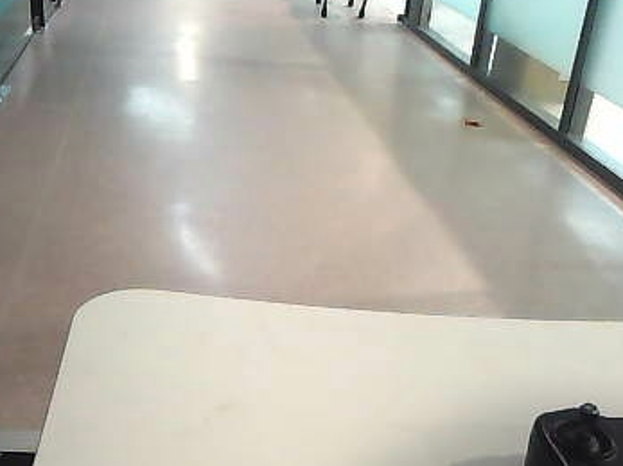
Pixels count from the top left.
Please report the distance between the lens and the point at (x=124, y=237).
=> 221.6 centimetres.
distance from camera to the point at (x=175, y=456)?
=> 44.4 centimetres.
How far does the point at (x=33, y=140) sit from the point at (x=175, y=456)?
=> 259.4 centimetres.
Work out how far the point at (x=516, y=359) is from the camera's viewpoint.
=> 57.7 centimetres.
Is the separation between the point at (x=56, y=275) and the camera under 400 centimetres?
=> Yes.
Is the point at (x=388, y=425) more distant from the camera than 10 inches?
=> Yes.
